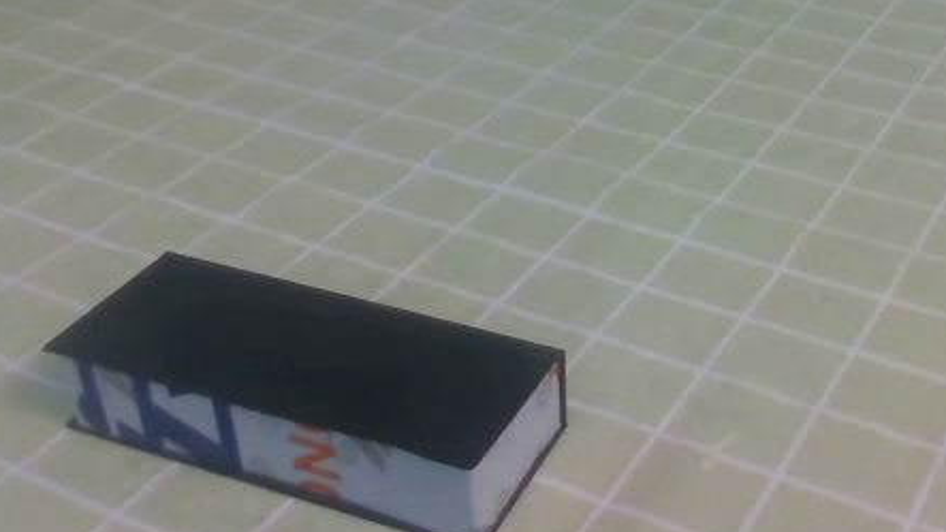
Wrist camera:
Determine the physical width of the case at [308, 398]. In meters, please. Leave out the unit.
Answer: 0.073
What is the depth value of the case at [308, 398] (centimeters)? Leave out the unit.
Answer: 43.8
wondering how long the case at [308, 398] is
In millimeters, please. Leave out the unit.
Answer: 174
